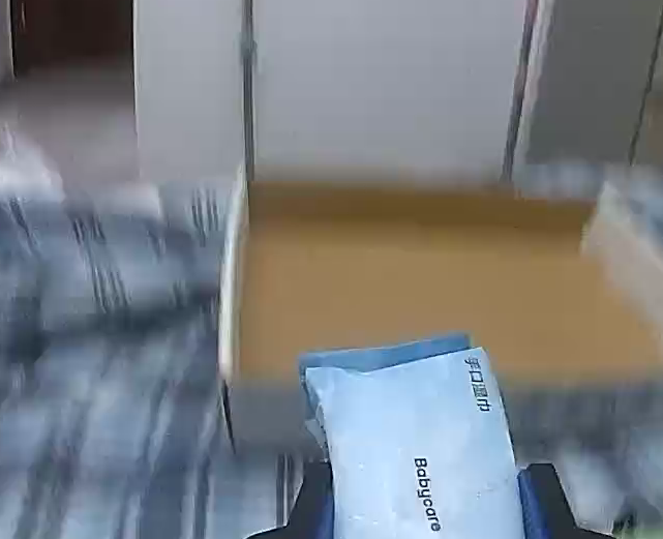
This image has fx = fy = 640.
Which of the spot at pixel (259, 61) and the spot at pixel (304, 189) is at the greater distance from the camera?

The spot at pixel (259, 61)

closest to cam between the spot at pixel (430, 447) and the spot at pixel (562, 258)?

The spot at pixel (430, 447)

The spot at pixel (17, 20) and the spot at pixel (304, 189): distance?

399.9 cm

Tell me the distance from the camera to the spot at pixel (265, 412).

23.0 cm

